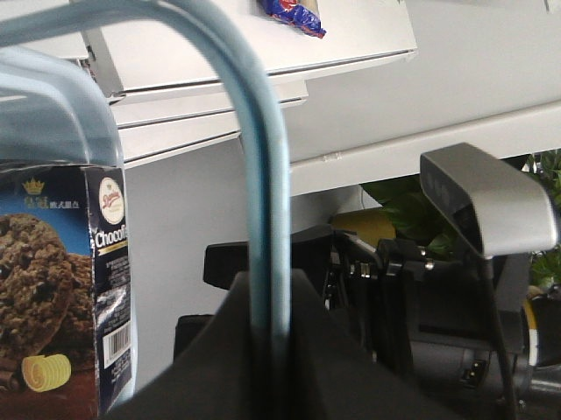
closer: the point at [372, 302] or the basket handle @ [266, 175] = The basket handle @ [266, 175].
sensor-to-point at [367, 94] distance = 1.162 m.
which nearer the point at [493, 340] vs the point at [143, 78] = The point at [493, 340].
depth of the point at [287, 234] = 0.092 m.
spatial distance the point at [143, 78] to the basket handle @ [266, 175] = 0.298 m.
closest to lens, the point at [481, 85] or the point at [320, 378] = The point at [320, 378].
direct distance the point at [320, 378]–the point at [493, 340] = 0.148 m.
